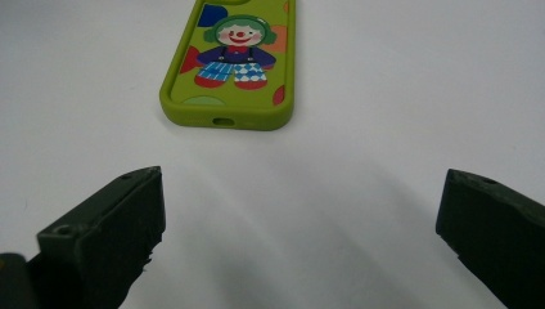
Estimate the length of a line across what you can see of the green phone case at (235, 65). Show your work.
True span ≈ 7.4 cm
Opposite edges: (171, 65), (293, 65)
Span in pixels = 293 − 171 = 122 px
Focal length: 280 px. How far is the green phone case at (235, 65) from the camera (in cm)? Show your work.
Depth = focal length × true span ÷ span in pixels = 280 × 7.4 ÷ 122 = 17.0 cm
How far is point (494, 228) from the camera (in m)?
0.069
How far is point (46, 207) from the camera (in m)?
0.132
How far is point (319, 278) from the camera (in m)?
0.114
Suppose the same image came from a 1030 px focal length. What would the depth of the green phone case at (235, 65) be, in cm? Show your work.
Depth = focal length × true span ÷ span in pixels = 1030 × 7.4 ÷ 122 = 62.5 cm
